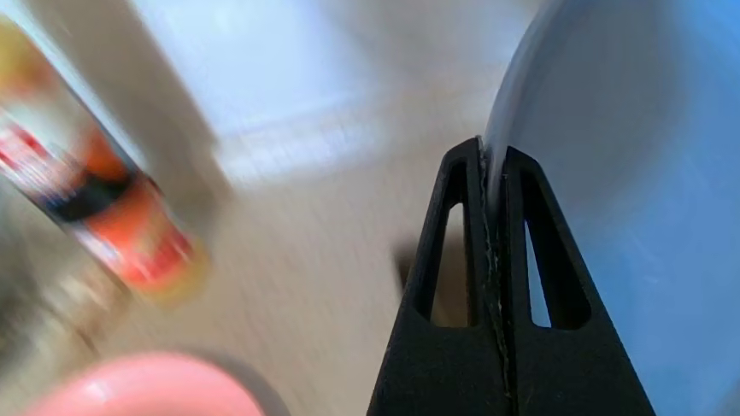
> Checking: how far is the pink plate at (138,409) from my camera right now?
35.5 centimetres
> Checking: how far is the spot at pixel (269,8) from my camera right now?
37.9 centimetres
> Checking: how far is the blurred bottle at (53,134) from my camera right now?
30.9 centimetres
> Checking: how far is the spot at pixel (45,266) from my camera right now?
41.7 centimetres
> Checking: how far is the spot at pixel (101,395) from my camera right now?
36.4 centimetres
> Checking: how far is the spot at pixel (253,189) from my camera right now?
45.5 centimetres
